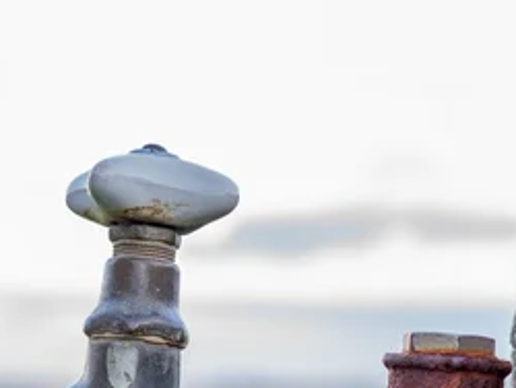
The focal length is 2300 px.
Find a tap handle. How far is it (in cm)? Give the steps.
Position in the image: (151, 192)
Edges: (69, 188), (238, 195)
Size in the image = sqrt((238 - 69)^2 + (195 - 188)^2) = 169 px
True size ≈ 4.4 cm
Distance from the camera = focal length * true size / size in the image = 2300 * 4.4 / 169 = 59.9 cm
